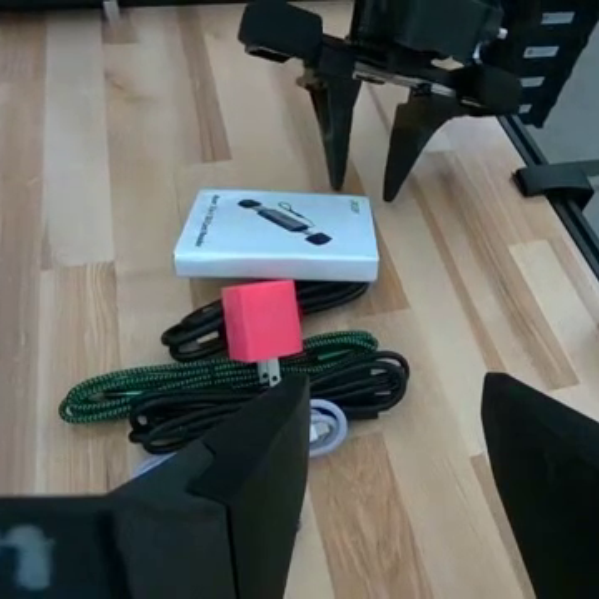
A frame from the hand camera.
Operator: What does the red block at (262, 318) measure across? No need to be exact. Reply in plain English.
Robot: The physical width of the red block at (262, 318) comes out to 4 centimeters.
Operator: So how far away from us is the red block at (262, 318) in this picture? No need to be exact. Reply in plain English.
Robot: The depth of the red block at (262, 318) is 27 centimeters.
